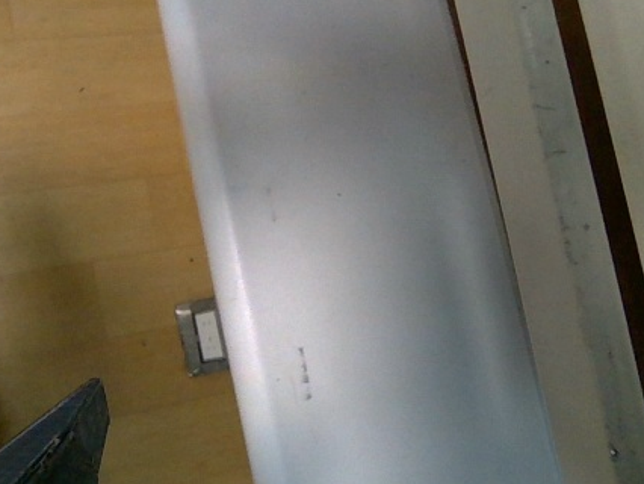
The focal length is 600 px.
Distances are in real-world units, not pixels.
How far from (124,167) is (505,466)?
863 mm

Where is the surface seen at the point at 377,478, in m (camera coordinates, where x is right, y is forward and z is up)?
(0.022, 0.244, -0.097)

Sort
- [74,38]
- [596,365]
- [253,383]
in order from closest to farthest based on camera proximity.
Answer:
[596,365], [253,383], [74,38]

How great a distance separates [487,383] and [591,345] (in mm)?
199

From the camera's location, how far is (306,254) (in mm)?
250

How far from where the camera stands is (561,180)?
0.073 meters

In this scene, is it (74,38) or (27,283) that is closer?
(27,283)

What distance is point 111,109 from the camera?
998 millimetres

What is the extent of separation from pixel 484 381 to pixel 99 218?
82.8cm

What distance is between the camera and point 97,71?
100.3 centimetres

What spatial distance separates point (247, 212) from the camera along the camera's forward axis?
24.5 cm

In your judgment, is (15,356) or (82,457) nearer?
(82,457)

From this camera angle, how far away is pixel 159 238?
98.8cm

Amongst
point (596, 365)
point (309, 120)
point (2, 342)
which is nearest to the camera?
point (596, 365)

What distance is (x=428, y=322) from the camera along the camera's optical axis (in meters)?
0.262

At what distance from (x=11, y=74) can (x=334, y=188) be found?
901mm

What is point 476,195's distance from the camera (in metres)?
0.279

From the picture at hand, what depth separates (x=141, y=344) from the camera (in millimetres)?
953

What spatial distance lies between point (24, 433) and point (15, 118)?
1.005 meters

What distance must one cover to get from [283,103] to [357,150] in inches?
1.48

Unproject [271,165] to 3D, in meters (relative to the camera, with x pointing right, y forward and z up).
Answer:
(-0.021, 0.252, 0.032)

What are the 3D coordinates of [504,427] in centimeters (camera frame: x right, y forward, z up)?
(8.0, 26.5, -8.1)

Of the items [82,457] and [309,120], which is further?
[309,120]
